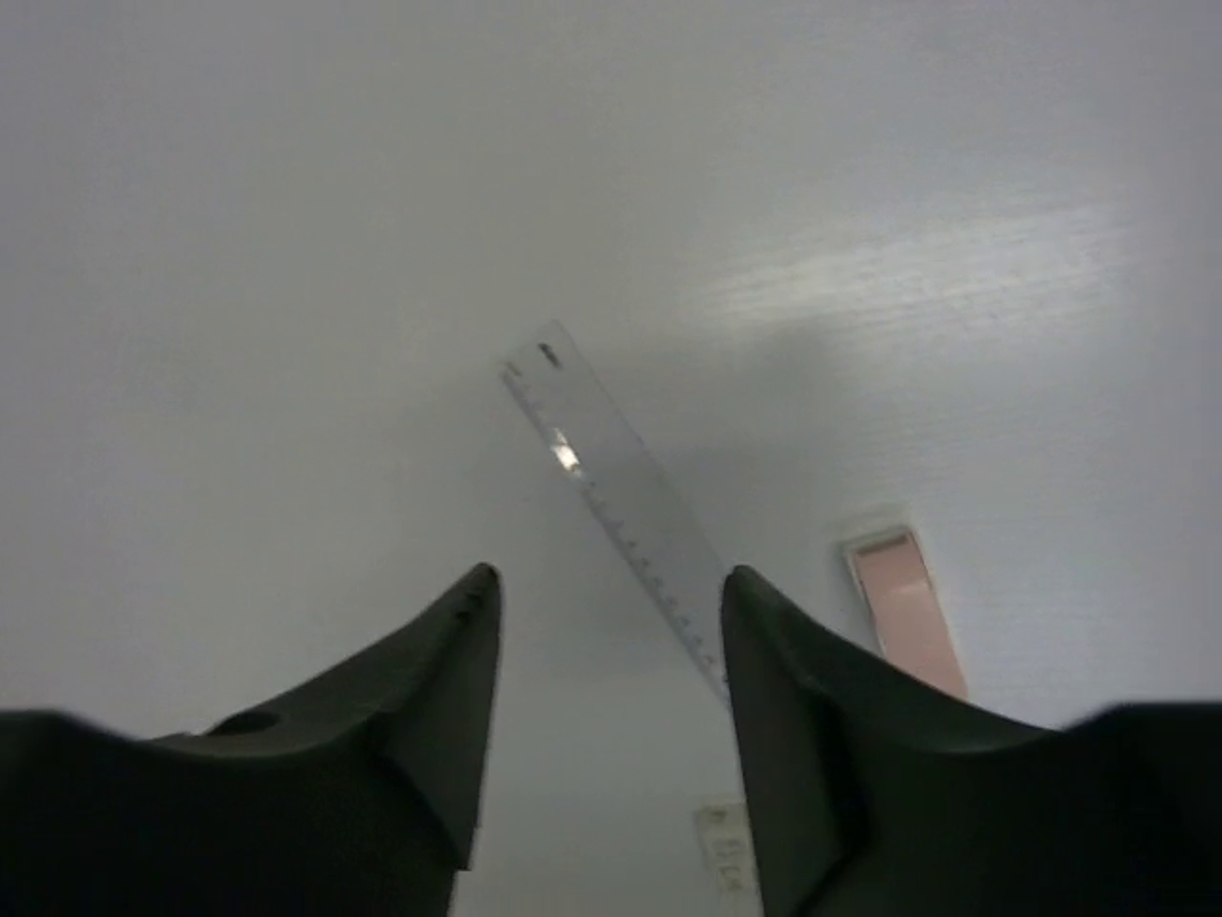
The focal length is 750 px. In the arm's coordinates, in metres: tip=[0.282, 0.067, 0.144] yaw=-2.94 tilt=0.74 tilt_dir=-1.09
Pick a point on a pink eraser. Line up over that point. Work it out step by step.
Pink eraser: at (907, 612)
Going straight down, the gripper lands at: (708, 469)
Gap right in the picture ≈ 0.074 m
Gap up in the picture ≈ -0.045 m
Picture right, in the arm's axes = (cos(yaw), sin(yaw)) = (cos(-2.94), sin(-2.94)) = (-0.980, -0.200)
Picture up, in the arm's axes = (-sin(yaw), cos(yaw)) = (0.200, -0.980)
Move = gap right × picture right + gap up × picture up = 0.074 × (-0.980, -0.200) + (-0.045) × (0.200, -0.980) = (-0.082, 0.029) m
Target = tip + move = (0.282, 0.067) + (-0.082, 0.029) = (0.200, 0.096) m
Length of the move = √((-0.082)² + 0.029²) = 0.087 m
Lined up to begin with (within 0.02 m)? 0.087 ≥ 0.02, so no
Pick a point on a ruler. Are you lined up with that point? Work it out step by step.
Ruler: at (621, 495)
Going straight down, the gripper lands at: (708, 469)
Gap right in the picture ≈ -0.036 m
Gap up in the picture ≈ -0.011 m
Picture right, in the arm's axes = (cos(yaw), sin(yaw)) = (cos(-2.94), sin(-2.94)) = (-0.980, -0.200)
Picture up, in the arm's axes = (-sin(yaw), cos(yaw)) = (0.200, -0.980)
Move = gap right × picture right + gap up × picture up = -0.036 × (-0.980, -0.200) + (-0.011) × (0.200, -0.980) = (0.033, 0.018) m
Target = tip + move = (0.282, 0.067) + (0.033, 0.018) = (0.315, 0.085) m
Length of the move = √(0.033² + 0.018²) = 0.038 m
Lined up (within 0.02 m)? 0.038 ≥ 0.02, so no
